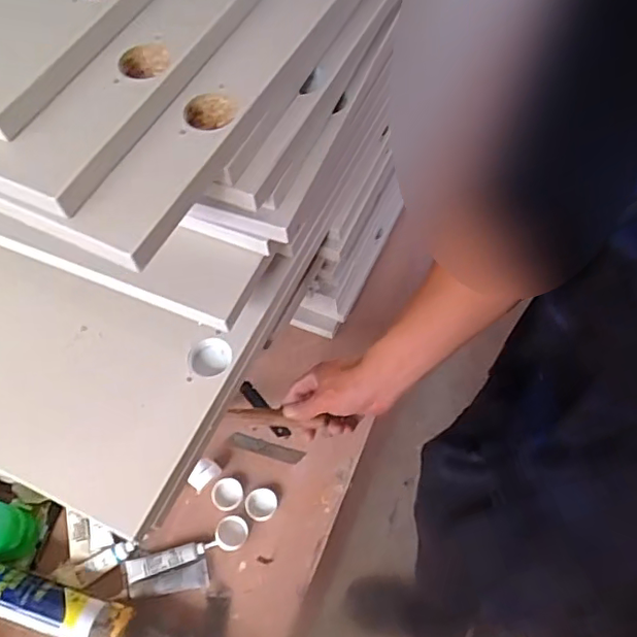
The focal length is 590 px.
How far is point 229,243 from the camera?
47.1 centimetres

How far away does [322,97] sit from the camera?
0.452 meters

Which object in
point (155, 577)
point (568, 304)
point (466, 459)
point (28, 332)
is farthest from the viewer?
point (155, 577)

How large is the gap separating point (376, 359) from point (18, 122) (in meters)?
0.363

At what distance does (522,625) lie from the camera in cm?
54.9

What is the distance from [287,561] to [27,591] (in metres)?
0.287

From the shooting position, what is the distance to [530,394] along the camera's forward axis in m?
0.449

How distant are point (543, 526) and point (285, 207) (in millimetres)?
307

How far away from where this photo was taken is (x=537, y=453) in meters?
0.441

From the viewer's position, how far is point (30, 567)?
2.185 feet

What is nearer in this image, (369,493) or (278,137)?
(278,137)

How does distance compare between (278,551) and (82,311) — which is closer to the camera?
(82,311)

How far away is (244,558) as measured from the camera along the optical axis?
2.275 feet

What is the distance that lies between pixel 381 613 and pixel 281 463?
779 mm

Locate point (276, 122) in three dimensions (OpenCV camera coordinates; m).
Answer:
(-0.029, -0.139, 0.419)

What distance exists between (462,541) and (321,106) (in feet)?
1.370

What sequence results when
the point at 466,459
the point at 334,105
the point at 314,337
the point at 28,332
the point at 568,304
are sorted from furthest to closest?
the point at 314,337
the point at 466,459
the point at 28,332
the point at 334,105
the point at 568,304

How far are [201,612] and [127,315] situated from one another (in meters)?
0.362

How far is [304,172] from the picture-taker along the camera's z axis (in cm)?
45.5

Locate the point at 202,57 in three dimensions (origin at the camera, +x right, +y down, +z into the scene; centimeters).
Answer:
(-7.9, -17.9, 40.6)

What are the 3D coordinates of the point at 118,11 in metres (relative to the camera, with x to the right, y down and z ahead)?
(-0.132, -0.201, 0.390)

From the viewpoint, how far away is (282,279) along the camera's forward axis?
1.729 feet

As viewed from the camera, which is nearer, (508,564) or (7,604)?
(508,564)
